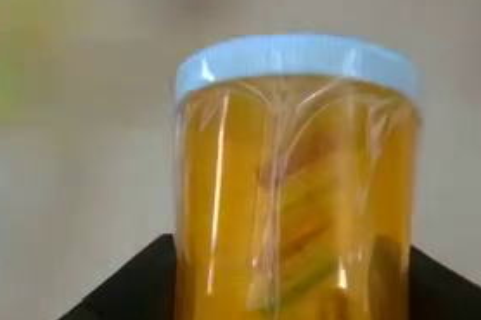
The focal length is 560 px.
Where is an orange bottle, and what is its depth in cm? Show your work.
Position in the image: (298, 115)
Endpoints: (178, 253), (398, 260)
Span in pixels = sqrt((398 - 178)**2 + (260 - 253)**2) = 220 px
Real span ~ 3.3 cm
Depth = focal length * real span / span in pixels = 560 * 3.3 / 220 = 8.4 cm
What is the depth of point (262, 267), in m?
0.08
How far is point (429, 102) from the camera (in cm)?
24.7
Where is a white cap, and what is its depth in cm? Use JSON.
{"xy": [275, 54], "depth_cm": 8.6}
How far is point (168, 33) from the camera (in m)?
0.29
